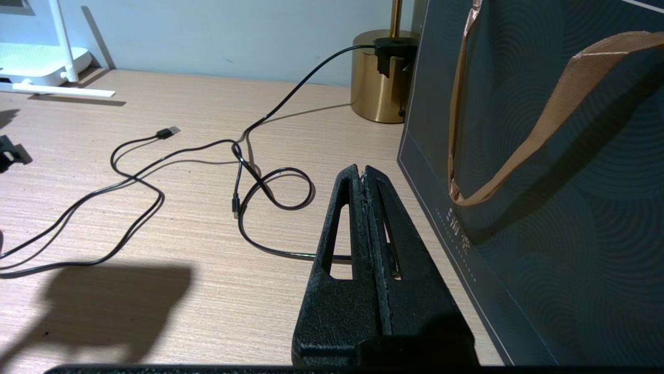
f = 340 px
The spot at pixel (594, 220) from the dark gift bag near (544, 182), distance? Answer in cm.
About 3.7 centimetres.
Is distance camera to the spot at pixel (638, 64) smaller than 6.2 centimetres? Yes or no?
No.
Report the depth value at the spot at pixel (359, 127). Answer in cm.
About 51.5 centimetres.
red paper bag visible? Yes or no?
No.
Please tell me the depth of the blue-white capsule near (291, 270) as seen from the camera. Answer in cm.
Not in the image.
